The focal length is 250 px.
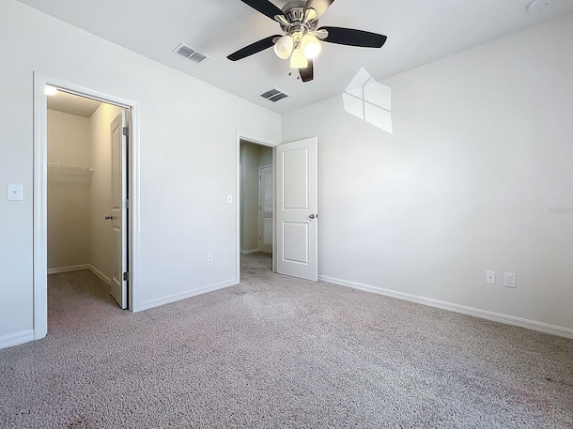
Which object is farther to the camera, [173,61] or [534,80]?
[173,61]

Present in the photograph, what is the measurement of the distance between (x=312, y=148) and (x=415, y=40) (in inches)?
64.5

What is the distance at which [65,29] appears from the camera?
2004 millimetres

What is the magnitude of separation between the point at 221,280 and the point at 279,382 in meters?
1.92

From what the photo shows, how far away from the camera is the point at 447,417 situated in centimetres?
124

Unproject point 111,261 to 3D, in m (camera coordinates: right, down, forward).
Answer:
(-2.22, 0.59, 3.14)

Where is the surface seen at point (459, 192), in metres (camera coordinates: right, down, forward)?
(1.69, -0.21, 2.46)

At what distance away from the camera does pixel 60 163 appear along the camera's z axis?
13.0 ft

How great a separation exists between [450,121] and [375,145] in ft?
2.54

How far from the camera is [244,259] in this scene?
16.4 ft

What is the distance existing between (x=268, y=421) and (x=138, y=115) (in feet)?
8.90

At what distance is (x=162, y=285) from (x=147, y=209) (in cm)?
82

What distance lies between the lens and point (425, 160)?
2.66m

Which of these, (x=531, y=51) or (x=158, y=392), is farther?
(x=531, y=51)

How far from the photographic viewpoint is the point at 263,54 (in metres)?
2.42

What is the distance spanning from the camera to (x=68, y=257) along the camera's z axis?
13.4 feet

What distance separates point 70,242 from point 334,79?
15.7ft

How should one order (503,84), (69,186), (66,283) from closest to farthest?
1. (503,84)
2. (66,283)
3. (69,186)

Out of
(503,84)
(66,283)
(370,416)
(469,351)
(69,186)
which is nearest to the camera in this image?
(370,416)

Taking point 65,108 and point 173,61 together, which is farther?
point 65,108

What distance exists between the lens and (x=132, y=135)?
2.43 metres

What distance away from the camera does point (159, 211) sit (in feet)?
8.57

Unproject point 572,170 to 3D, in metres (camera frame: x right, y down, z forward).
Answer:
(2.23, -0.35, 1.97)
